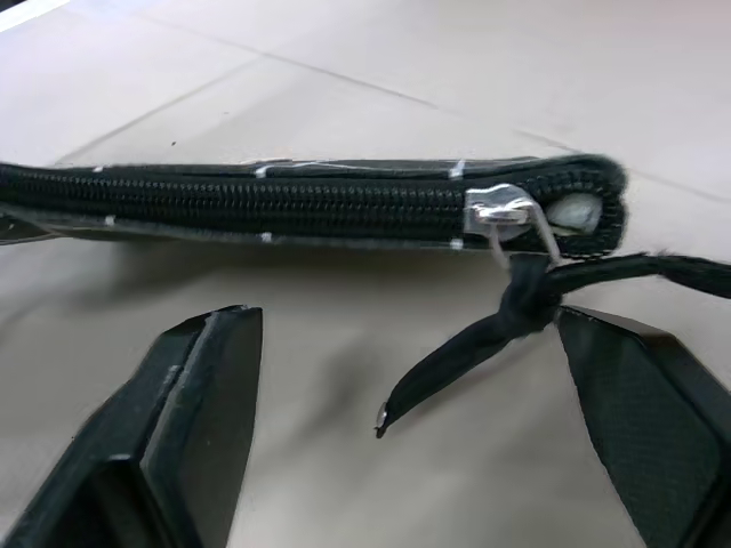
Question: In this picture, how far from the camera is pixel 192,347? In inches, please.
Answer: About 2.7 inches.

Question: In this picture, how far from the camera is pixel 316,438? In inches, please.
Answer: About 4.9 inches.

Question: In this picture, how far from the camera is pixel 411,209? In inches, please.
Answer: About 4.1 inches.

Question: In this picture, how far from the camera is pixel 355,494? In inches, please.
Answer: About 4.4 inches.

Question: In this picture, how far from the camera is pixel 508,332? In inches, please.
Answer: About 4.1 inches.

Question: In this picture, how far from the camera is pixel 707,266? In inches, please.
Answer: About 3.4 inches.

